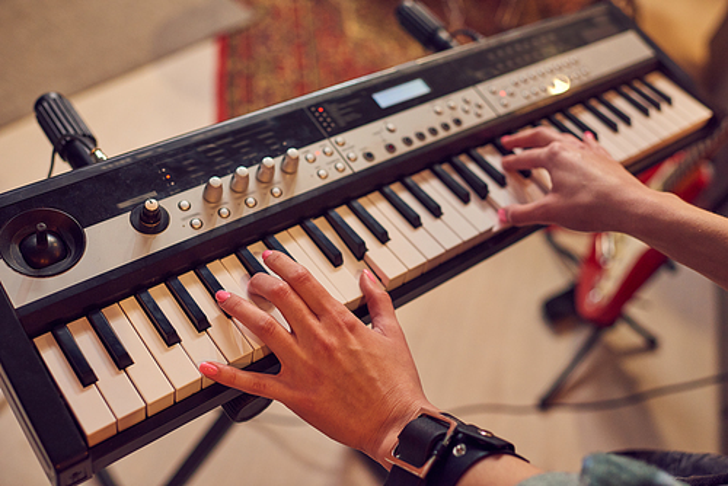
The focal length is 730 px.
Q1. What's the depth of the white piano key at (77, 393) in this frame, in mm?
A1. Approximately 757 millimeters

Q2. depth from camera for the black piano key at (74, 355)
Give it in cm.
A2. Approximately 77.5 centimeters

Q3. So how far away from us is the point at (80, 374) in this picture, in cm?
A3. Approximately 76.3 centimeters

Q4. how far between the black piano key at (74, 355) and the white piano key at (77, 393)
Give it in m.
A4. Approximately 0.042 meters

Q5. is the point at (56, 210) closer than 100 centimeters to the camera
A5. Yes

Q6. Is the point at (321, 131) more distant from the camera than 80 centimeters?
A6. Yes

